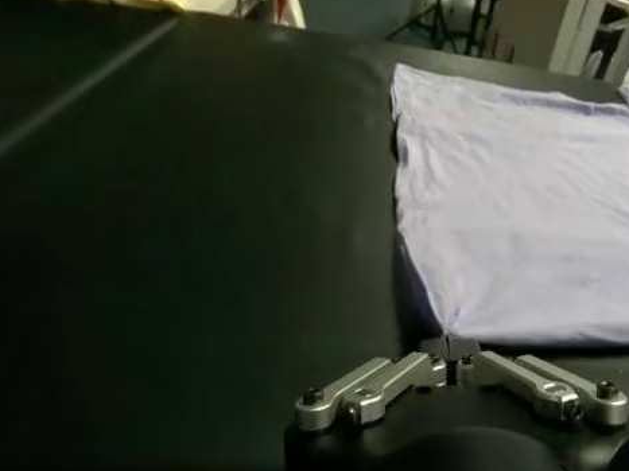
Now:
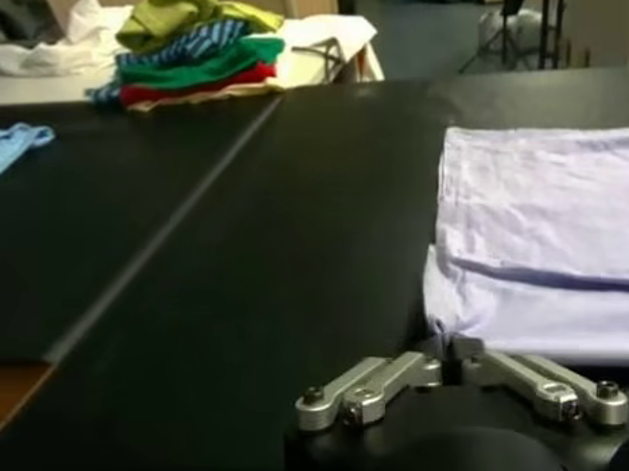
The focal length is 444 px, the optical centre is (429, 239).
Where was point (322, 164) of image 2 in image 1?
[218, 106]
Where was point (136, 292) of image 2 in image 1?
out of view
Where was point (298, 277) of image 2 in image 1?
[170, 230]
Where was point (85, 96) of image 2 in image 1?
out of view
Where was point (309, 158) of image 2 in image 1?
[203, 95]
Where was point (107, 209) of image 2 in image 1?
out of view
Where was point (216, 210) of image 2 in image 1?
[73, 135]
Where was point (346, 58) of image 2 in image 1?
out of view
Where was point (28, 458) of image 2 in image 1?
out of view
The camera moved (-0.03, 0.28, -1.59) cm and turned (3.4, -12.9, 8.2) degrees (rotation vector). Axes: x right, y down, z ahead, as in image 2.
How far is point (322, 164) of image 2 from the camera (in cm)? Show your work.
Same point in image 1: (218, 106)
Lens distortion: small
Without the rotation = (218, 106) rotated by (-3.4, 12.9, -8.2) degrees = (319, 165)
Disparity in x = 319 - 322 = -3 px, too small to triangulate
Depth ≈ 46.1 cm
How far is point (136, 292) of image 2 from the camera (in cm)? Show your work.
Same point in image 1: out of view, so can't triangulate
Depth ≈ 32.2 cm
